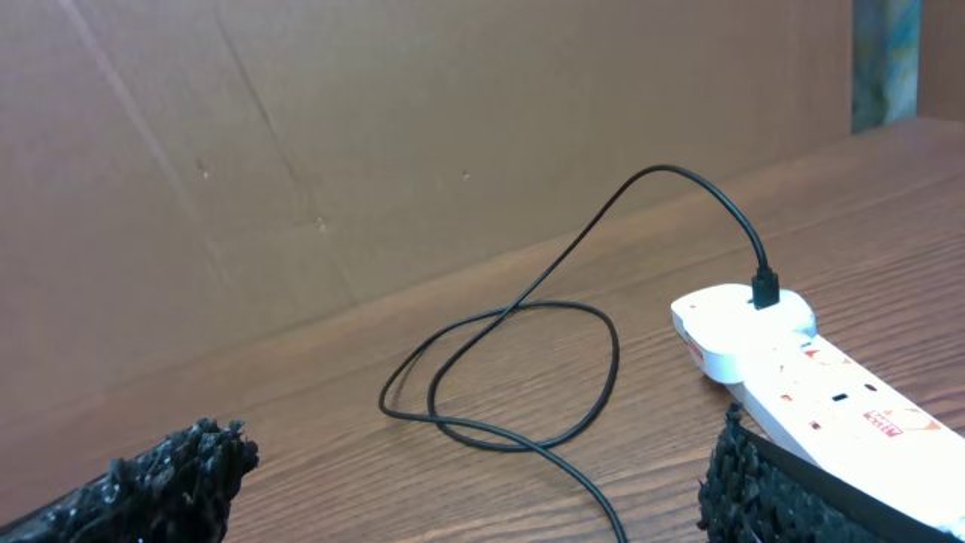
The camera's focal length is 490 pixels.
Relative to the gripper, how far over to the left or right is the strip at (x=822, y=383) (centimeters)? right 19.2 centimetres
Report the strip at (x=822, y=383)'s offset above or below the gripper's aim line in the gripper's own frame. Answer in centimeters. down 10.0 centimetres
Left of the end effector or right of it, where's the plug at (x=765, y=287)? right
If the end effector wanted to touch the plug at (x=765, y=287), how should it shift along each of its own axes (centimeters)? right 17.0 centimetres / down 5.9 centimetres / forward 18.9 centimetres
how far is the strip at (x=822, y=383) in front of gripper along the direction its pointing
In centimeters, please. 15.0 centimetres
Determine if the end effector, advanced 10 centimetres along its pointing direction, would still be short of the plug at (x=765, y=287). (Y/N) Y
